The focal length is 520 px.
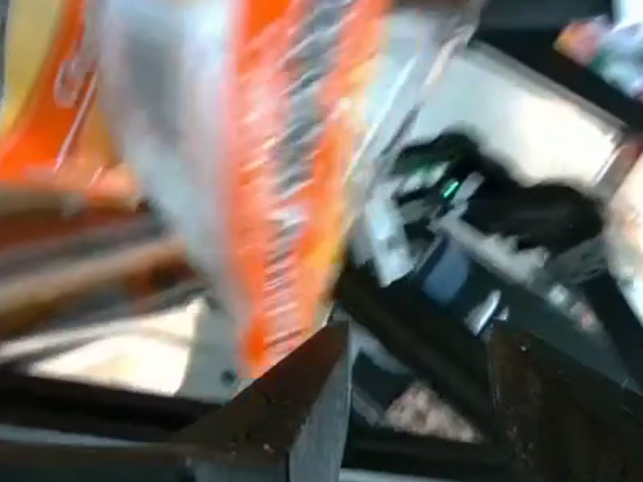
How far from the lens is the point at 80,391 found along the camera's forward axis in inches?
8.73

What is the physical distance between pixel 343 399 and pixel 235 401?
0.025 m

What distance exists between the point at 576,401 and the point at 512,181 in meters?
0.395

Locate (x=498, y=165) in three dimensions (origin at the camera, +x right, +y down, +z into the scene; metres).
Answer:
(0.157, -0.067, 0.446)

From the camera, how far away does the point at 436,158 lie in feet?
1.500

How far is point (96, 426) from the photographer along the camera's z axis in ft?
0.710

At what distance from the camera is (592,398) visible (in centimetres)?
6.7

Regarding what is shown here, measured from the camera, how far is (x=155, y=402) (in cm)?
22.3

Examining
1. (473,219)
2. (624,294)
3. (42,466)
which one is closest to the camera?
(42,466)

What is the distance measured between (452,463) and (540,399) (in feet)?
0.502

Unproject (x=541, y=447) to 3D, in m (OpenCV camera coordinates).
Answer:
(0.034, 0.032, 0.076)

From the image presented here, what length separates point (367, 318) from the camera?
0.250 m

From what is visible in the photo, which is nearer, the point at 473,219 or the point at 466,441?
the point at 466,441

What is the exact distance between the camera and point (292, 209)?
127mm

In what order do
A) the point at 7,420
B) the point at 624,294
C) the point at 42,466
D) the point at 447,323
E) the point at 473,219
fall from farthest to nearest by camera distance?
the point at 473,219 > the point at 624,294 > the point at 447,323 > the point at 7,420 > the point at 42,466

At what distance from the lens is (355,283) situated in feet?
0.840

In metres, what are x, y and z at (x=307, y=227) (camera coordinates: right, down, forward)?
(-0.003, -0.003, 0.130)

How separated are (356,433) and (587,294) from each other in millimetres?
281

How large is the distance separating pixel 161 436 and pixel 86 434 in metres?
0.028

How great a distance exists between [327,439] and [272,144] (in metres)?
0.067

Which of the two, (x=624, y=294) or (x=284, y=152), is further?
(x=624, y=294)

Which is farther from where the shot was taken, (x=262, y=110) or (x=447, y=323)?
(x=447, y=323)

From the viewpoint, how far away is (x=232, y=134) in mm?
118
